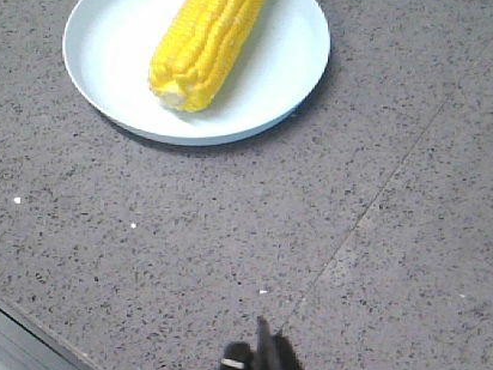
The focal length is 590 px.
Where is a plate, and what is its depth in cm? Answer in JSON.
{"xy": [116, 25], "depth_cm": 43.4}
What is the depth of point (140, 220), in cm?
35.5
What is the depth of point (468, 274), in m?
0.341
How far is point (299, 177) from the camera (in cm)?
37.4
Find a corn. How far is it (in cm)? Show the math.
Location: (199, 49)
Endpoints: (182, 6), (244, 41)
Span in pixels = sqrt((244 - 182)**2 + (41 - 6)**2) = 71 px
True span ~ 4.6 cm
Distance = focal length * true span / span in pixels = 590 * 4.6 / 71 = 38.2 cm
